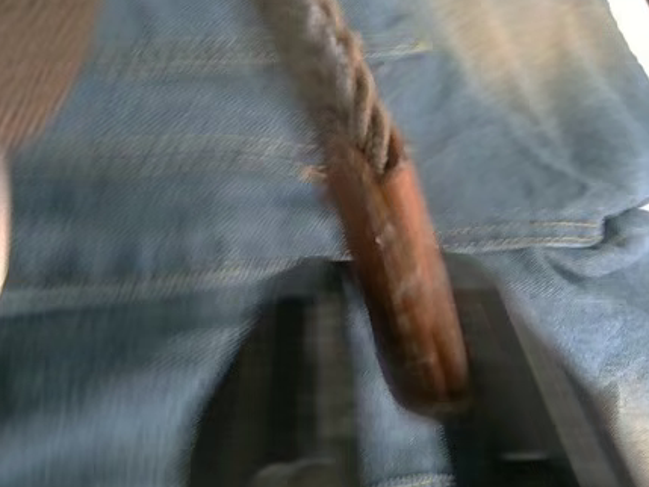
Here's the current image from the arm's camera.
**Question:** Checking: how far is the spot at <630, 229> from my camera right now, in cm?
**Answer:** 28.5 centimetres.

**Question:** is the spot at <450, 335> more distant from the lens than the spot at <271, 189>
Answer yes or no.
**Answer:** No.

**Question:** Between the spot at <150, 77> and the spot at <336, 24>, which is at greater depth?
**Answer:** The spot at <150, 77>.

